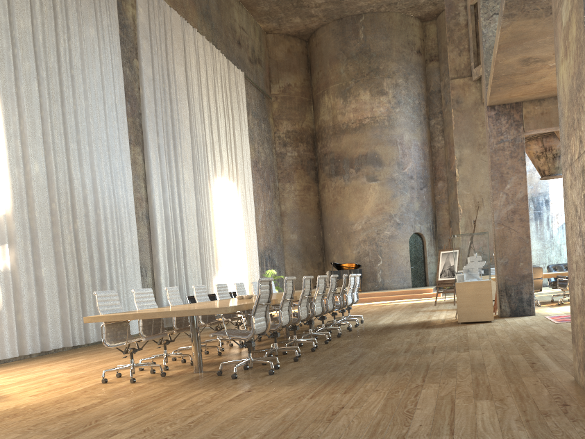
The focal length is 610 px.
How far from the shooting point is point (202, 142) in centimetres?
1871

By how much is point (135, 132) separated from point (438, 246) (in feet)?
50.6

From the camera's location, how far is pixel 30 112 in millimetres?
11268

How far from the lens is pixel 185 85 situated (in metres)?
18.0

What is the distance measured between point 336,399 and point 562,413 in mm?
1702

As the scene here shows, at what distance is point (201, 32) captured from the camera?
2014 centimetres

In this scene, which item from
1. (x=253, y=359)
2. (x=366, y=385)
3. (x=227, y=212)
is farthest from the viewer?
(x=227, y=212)

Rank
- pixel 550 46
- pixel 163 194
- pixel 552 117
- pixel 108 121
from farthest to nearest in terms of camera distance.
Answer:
1. pixel 163 194
2. pixel 108 121
3. pixel 552 117
4. pixel 550 46

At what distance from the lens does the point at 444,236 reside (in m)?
26.4

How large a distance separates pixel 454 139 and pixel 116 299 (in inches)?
534

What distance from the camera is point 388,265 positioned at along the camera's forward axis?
25012mm

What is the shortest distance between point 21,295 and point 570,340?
8.46 metres

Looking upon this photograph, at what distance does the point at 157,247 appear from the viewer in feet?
49.7

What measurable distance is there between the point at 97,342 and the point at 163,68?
7724mm

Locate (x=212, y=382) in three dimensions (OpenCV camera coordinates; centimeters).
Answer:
(-81, 165, 605)

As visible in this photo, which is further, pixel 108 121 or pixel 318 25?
pixel 318 25

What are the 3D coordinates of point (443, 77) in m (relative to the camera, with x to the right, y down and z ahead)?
(6.34, -5.86, 26.52)

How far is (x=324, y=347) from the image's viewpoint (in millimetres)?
8409

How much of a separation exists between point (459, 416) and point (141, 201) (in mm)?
12276

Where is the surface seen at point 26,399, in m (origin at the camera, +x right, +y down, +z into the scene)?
(-2.63, 1.77, 5.90)

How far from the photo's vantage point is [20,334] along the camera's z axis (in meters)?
10.1

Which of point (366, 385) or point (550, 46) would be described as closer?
point (366, 385)

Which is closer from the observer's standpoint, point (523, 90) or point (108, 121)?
point (523, 90)
